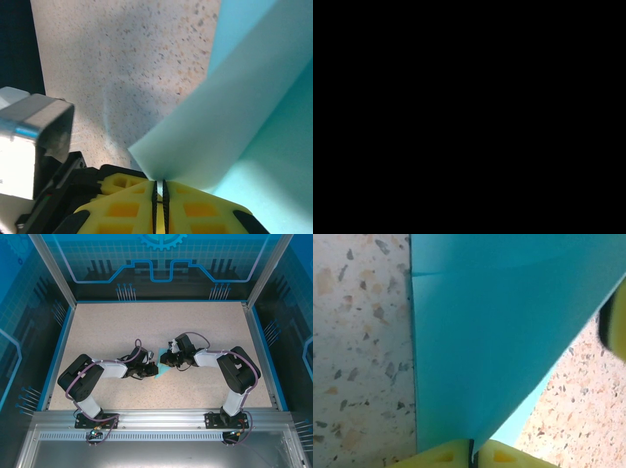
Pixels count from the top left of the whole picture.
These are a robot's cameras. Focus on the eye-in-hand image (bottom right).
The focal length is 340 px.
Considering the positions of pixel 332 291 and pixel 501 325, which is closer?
pixel 332 291

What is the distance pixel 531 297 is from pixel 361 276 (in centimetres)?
4.9

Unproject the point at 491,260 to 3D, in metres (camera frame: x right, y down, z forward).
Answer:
(0.006, -0.026, 0.095)

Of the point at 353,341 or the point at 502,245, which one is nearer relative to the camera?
the point at 353,341

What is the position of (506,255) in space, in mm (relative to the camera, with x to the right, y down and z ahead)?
(11, -28, 97)

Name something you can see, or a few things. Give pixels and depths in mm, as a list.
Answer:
- paper (521,254): 98 mm

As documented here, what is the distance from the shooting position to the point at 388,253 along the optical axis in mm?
76

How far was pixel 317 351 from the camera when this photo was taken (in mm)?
70

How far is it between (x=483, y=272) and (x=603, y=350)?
7.7 cm

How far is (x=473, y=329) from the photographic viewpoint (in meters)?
0.095

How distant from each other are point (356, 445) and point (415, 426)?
0.016 metres

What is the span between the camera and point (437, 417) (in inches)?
3.65

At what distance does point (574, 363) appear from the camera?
132 millimetres

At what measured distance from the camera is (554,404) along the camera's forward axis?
0.424 feet

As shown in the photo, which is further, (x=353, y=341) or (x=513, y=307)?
(x=513, y=307)

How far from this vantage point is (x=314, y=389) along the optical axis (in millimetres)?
71

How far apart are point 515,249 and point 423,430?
2.25 inches

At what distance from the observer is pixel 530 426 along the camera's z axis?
0.122m
